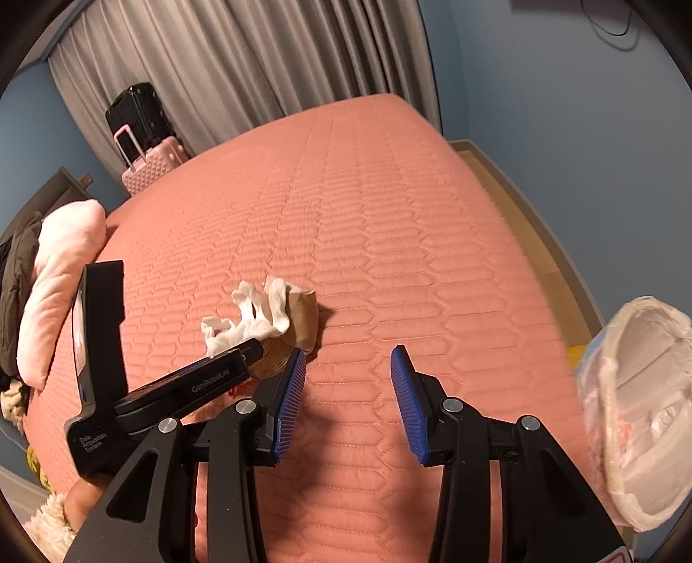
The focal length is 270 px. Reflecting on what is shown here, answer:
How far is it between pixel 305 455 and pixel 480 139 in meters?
1.58

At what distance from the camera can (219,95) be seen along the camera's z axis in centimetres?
107.6

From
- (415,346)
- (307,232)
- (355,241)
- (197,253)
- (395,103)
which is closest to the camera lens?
(415,346)

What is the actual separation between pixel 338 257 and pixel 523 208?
3.419 ft

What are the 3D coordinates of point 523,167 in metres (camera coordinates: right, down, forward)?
(0.730, -0.521, 0.860)

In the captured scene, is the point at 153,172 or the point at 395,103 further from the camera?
the point at 153,172

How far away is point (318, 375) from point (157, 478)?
0.18 meters

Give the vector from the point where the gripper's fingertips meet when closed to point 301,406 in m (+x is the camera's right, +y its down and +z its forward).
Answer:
(-0.040, 0.060, 0.081)

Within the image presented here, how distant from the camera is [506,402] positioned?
0.553 feet

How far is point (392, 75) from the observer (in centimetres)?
105.8

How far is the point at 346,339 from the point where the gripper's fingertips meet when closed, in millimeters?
111

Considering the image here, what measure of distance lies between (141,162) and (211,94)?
58.5 cm

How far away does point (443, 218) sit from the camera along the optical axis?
30.7 cm

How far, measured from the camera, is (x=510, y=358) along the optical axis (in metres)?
0.19

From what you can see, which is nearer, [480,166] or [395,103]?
[395,103]

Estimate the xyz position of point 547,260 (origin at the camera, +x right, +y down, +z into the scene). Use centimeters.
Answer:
(73.0, -11.5, 78.2)

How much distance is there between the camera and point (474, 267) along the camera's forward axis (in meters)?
0.25

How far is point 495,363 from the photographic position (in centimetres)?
19.0

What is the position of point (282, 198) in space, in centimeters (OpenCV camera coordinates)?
(-11.5, -16.4, 43.9)

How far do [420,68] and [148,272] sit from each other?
5.038 feet

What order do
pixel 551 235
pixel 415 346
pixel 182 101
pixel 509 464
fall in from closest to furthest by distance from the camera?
pixel 509 464 → pixel 415 346 → pixel 551 235 → pixel 182 101

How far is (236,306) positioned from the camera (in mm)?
303

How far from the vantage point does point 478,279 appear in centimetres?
24.2

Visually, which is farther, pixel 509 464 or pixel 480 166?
pixel 480 166

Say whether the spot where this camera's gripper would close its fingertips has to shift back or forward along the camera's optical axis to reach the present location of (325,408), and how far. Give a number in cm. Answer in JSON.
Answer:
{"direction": "forward", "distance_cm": 7.6}

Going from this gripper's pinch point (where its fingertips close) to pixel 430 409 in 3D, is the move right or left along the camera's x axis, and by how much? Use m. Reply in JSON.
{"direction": "right", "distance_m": 0.026}

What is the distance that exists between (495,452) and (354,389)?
154mm
